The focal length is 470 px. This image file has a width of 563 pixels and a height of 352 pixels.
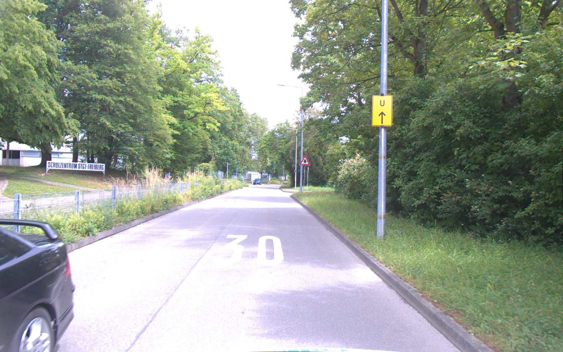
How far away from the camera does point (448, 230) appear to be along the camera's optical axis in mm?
10861

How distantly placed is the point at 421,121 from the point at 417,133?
24 centimetres

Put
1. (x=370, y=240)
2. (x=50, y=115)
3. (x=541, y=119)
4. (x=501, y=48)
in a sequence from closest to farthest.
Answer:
(x=501, y=48)
(x=541, y=119)
(x=370, y=240)
(x=50, y=115)

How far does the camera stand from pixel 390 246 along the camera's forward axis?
8.31 meters

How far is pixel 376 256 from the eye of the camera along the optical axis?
829 cm

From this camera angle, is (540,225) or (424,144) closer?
(540,225)

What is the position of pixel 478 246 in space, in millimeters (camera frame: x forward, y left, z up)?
(7484, -3043, -1109)

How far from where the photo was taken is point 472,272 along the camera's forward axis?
5899mm

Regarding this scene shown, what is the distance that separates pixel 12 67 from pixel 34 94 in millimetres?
2834

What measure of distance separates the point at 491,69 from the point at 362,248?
3.86 metres

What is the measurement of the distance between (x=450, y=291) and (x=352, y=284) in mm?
1599

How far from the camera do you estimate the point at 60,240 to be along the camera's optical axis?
12.6 feet

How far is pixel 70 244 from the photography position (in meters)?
3.92

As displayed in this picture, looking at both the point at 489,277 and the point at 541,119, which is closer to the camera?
the point at 489,277

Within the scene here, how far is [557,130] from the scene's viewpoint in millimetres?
7639

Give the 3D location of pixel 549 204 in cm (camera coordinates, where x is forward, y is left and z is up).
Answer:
(808, -450, -51)

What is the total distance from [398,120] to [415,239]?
178 inches

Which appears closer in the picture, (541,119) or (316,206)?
(541,119)

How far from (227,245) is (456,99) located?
5.59m

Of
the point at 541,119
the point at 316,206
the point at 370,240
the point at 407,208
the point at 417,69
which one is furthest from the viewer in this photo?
the point at 316,206

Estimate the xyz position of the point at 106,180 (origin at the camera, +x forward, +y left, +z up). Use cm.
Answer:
(3511, 1329, -52)

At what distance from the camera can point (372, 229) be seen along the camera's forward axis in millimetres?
11211

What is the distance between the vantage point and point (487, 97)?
9.35 m
